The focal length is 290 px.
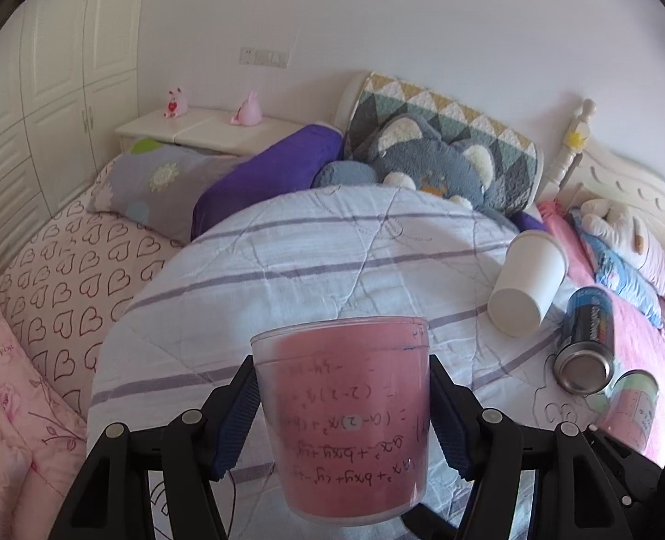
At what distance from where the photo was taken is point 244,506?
0.101m

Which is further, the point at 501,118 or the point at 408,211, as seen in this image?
the point at 501,118

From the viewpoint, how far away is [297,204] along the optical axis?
0.929 ft

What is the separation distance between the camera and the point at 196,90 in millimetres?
1146

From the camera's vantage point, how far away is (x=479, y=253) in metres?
0.292

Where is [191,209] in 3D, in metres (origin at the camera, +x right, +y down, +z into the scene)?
(-0.417, -0.182, 0.758)

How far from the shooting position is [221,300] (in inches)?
7.32

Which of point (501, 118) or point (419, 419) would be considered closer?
point (419, 419)

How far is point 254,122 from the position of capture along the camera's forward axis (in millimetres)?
1049

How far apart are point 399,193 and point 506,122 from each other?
35.35 inches

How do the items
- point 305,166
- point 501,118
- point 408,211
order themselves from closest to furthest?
1. point 408,211
2. point 305,166
3. point 501,118

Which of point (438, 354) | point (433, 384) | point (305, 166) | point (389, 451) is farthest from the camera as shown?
point (305, 166)

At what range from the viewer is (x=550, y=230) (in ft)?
2.609

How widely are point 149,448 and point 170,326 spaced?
11.6 cm

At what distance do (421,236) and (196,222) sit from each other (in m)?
0.448

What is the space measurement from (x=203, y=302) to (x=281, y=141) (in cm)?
67.0

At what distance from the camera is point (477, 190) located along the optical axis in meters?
0.753

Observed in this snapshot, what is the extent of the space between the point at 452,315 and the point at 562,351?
11.4 centimetres

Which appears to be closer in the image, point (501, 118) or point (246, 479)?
point (246, 479)

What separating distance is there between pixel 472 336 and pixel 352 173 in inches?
24.90

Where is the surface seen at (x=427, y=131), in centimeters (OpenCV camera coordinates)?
(28.4, -42.3, 75.7)

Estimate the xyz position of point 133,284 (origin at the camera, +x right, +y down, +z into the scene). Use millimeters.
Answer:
(-556, 31, 657)

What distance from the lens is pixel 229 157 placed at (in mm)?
856
